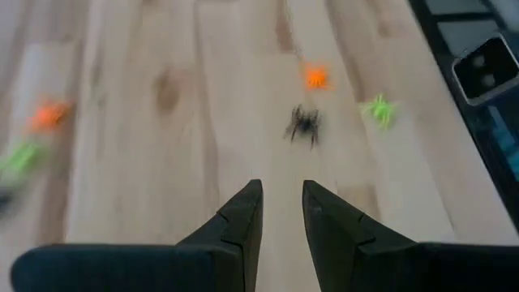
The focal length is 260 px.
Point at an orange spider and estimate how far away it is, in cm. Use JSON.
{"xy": [51, 113], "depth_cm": 19.1}
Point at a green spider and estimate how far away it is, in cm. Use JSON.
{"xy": [379, 108], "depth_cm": 22.5}
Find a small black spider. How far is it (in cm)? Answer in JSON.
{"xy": [305, 122], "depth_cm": 21.3}
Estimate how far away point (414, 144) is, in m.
0.217
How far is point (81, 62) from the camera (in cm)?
21.0
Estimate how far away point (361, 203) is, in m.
0.194
